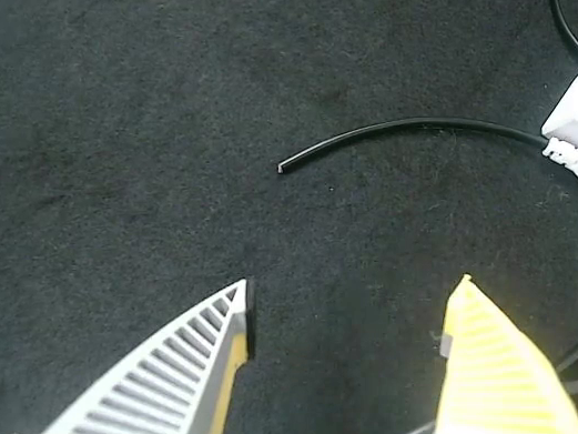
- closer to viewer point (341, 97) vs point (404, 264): point (404, 264)
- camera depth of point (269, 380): 17.9 centimeters
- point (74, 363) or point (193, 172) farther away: point (193, 172)
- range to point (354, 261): 20.2 centimeters
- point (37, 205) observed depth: 19.5 centimeters
